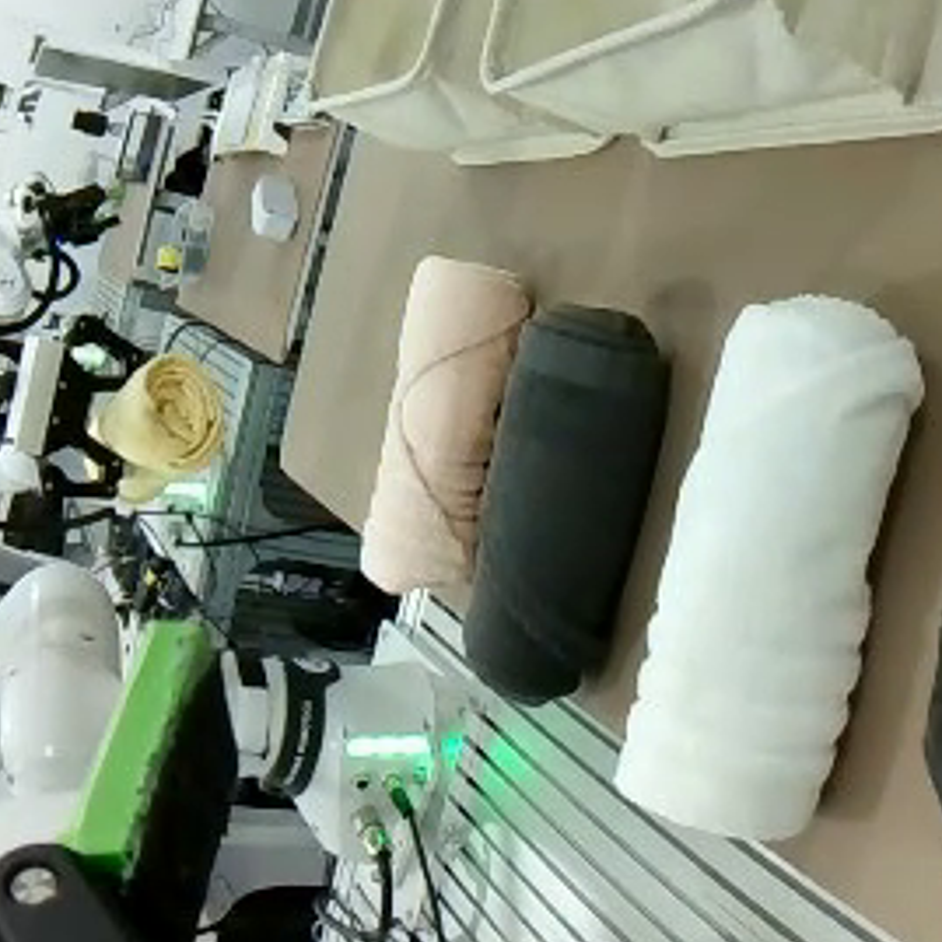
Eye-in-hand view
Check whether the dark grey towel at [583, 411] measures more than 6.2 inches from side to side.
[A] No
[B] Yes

A

